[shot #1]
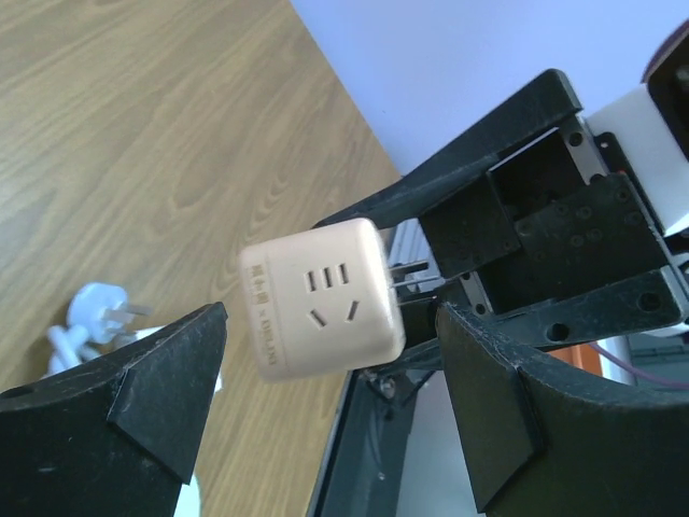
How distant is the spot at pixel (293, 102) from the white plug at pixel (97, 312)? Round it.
14 in

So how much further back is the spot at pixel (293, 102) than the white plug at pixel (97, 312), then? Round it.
10 in

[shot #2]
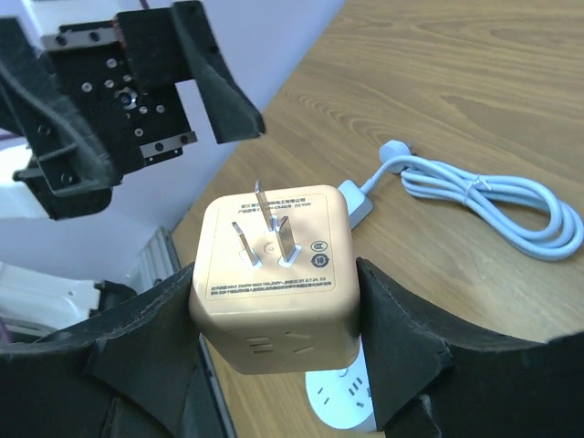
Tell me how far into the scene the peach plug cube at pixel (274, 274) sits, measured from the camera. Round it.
4 in

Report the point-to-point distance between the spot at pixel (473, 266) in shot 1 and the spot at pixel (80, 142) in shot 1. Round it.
11 in

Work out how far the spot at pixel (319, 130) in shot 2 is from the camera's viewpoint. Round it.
22 in

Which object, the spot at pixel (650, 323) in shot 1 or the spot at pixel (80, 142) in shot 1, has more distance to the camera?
the spot at pixel (80, 142) in shot 1

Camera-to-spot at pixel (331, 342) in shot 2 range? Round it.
5 in

